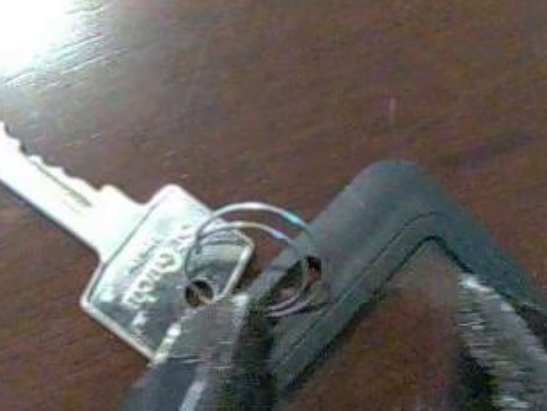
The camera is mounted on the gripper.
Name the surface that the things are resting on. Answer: A dark brown wooden surface
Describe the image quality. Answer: Blurry and grainy, with glare at top left
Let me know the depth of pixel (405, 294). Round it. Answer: About 12cm from the camera.
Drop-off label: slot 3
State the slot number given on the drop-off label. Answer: Slot 3
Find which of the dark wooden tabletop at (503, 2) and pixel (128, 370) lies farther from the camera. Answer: It's the dark wooden tabletop at (503, 2).
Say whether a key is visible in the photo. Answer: Yes, there is a key in view.
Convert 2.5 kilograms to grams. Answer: 2,500 grams
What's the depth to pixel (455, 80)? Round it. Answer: Its depth is about 13cm.
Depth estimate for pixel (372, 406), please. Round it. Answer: Looks like 12cm.
